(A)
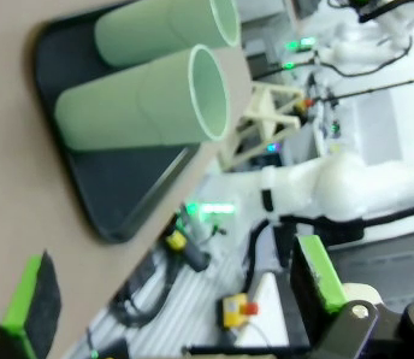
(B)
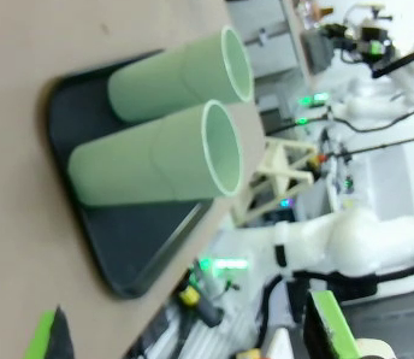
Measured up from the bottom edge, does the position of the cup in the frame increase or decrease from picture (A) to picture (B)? Decrease.
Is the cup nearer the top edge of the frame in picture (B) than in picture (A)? No.
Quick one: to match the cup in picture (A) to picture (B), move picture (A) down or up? Down.
